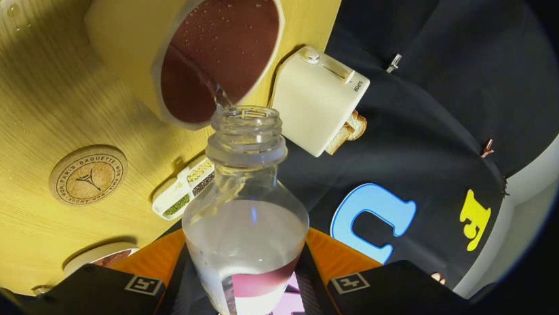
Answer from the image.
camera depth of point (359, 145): 77 centimeters
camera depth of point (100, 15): 6 centimeters
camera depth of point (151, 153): 23 centimeters
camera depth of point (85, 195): 16 centimeters
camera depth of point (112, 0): 5 centimeters
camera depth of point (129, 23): 5 centimeters
